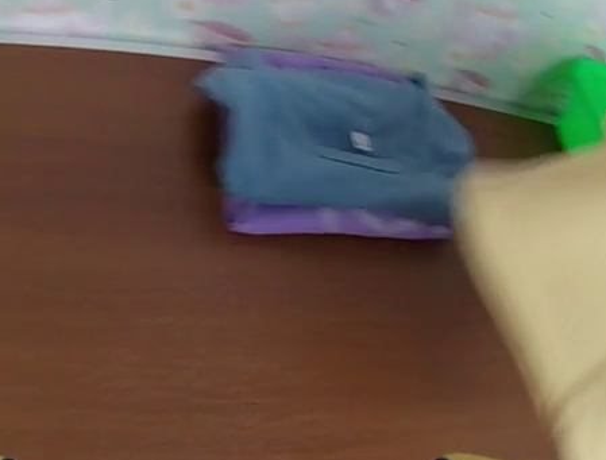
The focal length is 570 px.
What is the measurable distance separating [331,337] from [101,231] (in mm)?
200

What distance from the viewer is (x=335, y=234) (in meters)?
0.500

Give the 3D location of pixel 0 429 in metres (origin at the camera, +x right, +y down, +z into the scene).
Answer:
(-0.202, 0.140, 0.330)

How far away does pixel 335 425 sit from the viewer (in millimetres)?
417

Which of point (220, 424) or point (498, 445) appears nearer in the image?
point (220, 424)

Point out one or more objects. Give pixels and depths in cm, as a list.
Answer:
- blue shirt (334, 145): 47.8 cm
- purple shirt (327, 220): 47.0 cm

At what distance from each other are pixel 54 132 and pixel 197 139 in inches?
5.03

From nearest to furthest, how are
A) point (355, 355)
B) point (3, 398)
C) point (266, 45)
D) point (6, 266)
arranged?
point (3, 398) < point (6, 266) < point (355, 355) < point (266, 45)

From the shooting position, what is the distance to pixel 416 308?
493mm

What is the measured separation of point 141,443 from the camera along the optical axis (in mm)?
363

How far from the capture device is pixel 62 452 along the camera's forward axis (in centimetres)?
34.0

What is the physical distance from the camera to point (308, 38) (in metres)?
0.590

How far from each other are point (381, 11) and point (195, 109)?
0.739 feet

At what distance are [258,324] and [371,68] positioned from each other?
1.048ft

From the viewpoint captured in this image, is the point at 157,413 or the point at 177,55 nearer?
the point at 157,413

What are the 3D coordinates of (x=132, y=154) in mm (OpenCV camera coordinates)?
(-145, -64, 468)

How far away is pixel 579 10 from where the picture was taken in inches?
22.75

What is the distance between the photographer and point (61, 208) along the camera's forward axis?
423 millimetres
